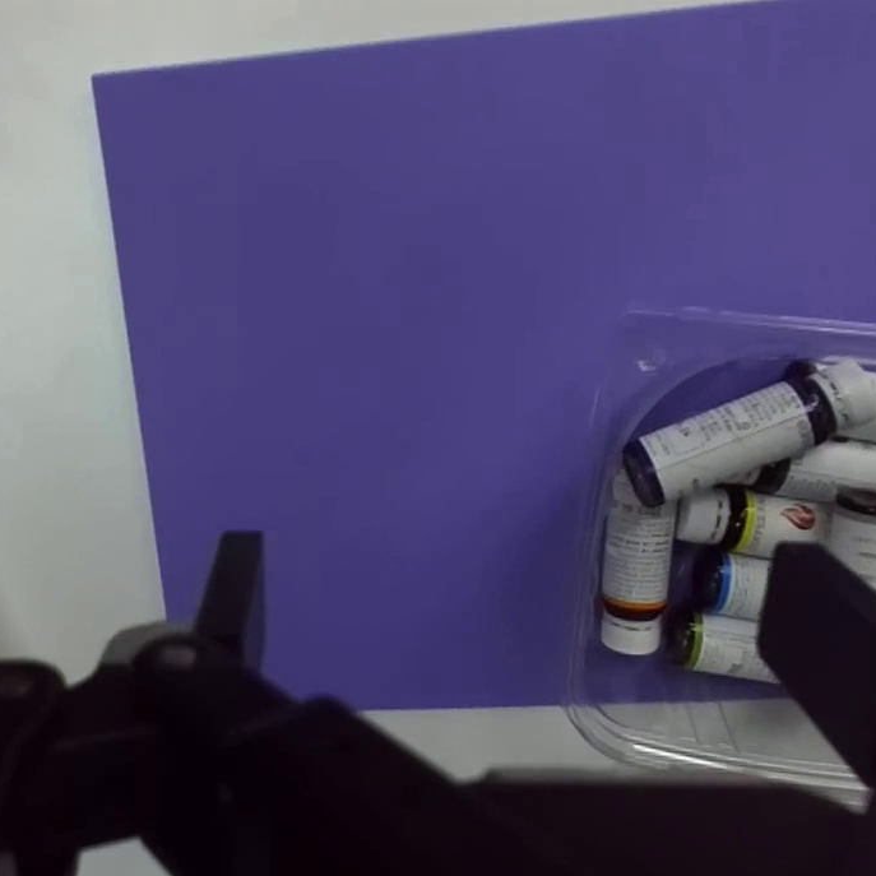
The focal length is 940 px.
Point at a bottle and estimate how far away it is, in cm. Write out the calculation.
Pixel: (761, 429)
Opposite edges: (633, 485), (870, 375)
Span in pixels = sqrt((870 - 633)^2 + (485 - 375)^2) = 261 px
True span ≈ 8.1 cm
Distance = focal length * true span / span in pixels = 940 * 8.1 / 261 = 29.2 cm
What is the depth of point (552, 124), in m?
0.326
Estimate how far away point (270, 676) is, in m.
0.390
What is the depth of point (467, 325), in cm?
34.6
